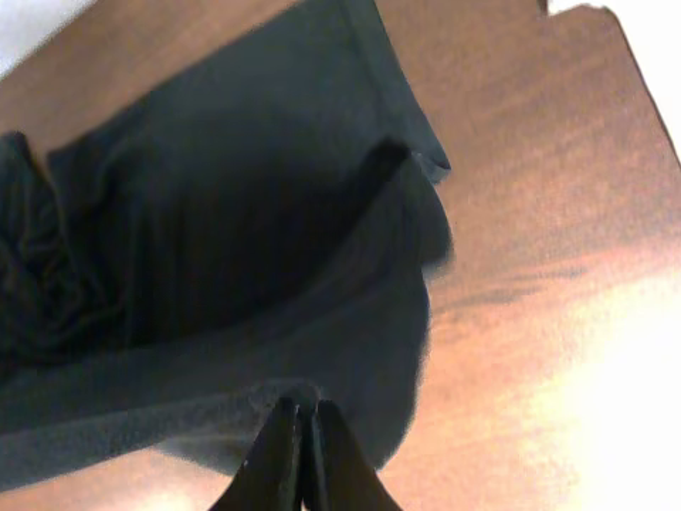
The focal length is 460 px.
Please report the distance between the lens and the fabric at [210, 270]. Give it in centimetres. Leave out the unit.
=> 43.4
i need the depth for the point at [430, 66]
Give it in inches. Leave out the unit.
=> 14.7
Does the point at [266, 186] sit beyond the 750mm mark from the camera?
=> No.
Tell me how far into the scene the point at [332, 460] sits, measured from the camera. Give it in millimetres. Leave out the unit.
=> 67
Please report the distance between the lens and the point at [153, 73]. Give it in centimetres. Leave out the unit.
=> 43.5
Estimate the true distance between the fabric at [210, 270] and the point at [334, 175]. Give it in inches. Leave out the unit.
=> 5.9
